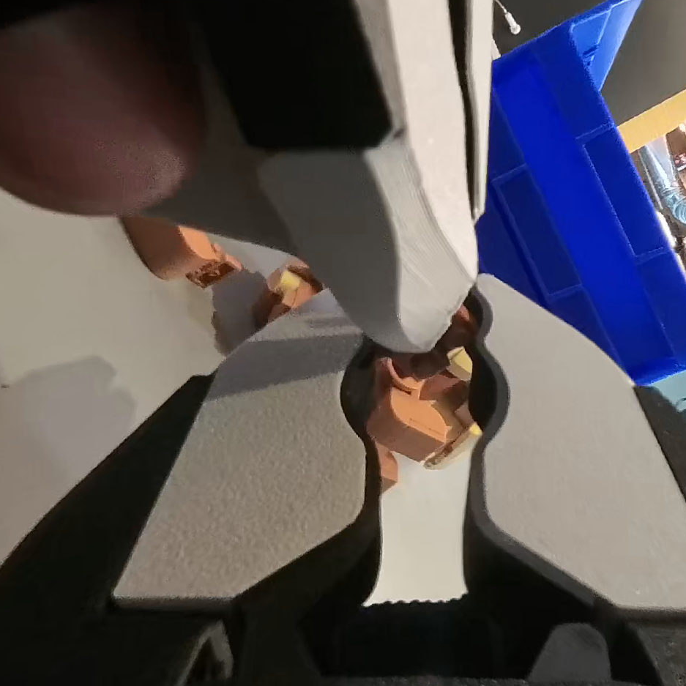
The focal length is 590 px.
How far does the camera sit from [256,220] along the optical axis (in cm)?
7.5

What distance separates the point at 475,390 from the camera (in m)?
0.105

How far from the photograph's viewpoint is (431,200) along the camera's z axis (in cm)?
6.2

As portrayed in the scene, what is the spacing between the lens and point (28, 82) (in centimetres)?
5.2

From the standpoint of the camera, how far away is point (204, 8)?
44 millimetres

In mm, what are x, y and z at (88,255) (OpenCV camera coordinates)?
(-67, -24, 171)

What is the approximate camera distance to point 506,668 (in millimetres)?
89

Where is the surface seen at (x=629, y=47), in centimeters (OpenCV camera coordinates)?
(33.2, -34.1, 62.2)

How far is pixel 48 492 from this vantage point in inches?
5.17

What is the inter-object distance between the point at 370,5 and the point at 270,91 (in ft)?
0.037

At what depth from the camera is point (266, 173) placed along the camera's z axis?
0.058m

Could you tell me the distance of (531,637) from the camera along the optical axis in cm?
7.2

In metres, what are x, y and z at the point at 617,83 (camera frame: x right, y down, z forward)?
(0.320, -0.302, 0.630)
